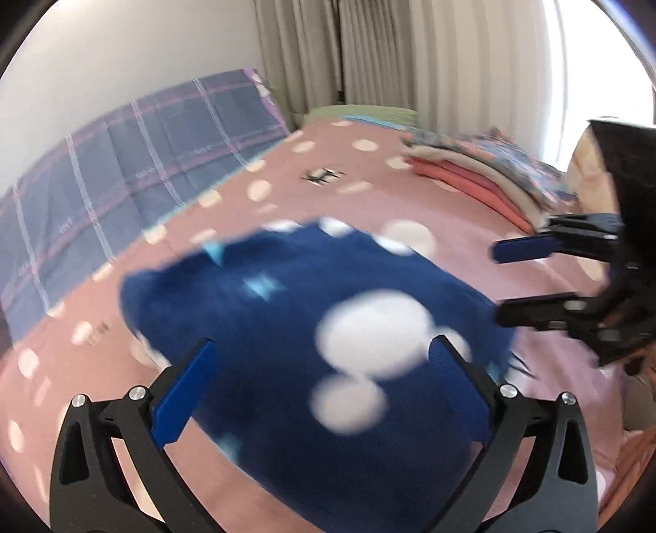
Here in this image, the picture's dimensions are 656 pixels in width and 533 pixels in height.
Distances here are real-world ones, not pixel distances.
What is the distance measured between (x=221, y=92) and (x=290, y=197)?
80.6 centimetres

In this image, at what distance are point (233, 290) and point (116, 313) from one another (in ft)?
1.50

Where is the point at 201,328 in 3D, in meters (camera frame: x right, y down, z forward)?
(-0.079, 0.040, 0.146)

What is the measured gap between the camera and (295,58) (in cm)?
105.0

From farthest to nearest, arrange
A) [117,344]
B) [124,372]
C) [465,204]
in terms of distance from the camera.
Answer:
[465,204], [117,344], [124,372]

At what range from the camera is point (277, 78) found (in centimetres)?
118.4

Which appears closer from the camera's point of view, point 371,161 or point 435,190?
point 435,190

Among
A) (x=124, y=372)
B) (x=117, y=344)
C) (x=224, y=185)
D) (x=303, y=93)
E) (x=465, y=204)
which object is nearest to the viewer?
(x=124, y=372)

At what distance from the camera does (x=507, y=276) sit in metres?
0.26

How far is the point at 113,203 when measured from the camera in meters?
0.60

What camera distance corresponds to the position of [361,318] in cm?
14.9

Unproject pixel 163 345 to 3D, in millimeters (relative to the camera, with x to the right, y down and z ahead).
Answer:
(-119, 58, 152)

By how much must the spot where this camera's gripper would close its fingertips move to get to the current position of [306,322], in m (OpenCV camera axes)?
(-0.010, -0.002, 0.014)

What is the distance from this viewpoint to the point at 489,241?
289 mm

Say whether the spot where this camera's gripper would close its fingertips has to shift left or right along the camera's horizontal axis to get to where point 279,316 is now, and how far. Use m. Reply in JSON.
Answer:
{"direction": "left", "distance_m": 0.027}

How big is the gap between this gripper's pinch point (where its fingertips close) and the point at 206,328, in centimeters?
7.7

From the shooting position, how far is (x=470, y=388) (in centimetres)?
7.0

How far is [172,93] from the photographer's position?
2.395 ft

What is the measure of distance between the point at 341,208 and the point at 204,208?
475 millimetres

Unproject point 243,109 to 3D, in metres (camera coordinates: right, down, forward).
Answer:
(-0.367, -0.711, 0.936)

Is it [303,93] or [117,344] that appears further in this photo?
[303,93]

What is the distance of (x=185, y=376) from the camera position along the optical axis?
75mm

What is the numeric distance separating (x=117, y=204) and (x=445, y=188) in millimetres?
925

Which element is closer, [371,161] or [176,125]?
[371,161]

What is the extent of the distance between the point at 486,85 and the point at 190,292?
1.22 meters

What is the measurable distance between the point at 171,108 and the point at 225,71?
42.6 centimetres

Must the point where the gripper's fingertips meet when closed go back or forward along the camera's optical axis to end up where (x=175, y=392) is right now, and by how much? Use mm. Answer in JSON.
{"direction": "back", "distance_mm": 64}
